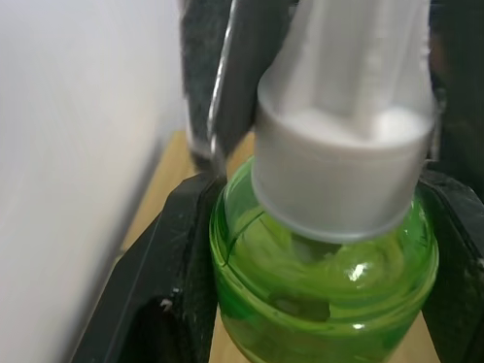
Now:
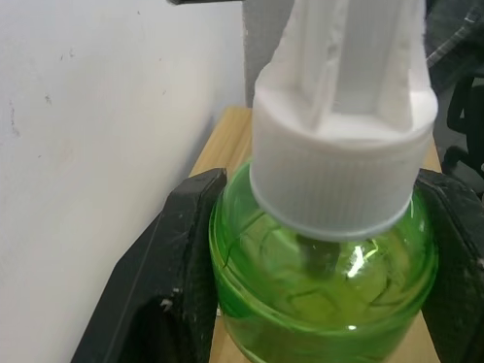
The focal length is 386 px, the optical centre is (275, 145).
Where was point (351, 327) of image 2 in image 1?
moved
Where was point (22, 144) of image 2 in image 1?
out of view
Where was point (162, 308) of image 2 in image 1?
on the gripper
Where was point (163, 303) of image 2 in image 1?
on the gripper
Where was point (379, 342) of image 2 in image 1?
on the gripper
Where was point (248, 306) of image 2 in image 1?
on the gripper
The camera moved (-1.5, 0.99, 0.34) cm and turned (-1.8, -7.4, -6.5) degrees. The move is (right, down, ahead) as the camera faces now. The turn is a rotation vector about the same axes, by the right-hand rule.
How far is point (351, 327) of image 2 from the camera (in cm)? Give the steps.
Same point in image 1: it moved, so can't triangulate
Depth: about 6.3 cm
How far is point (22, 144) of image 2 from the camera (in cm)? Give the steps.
Same point in image 1: out of view, so can't triangulate
Depth: about 26.1 cm
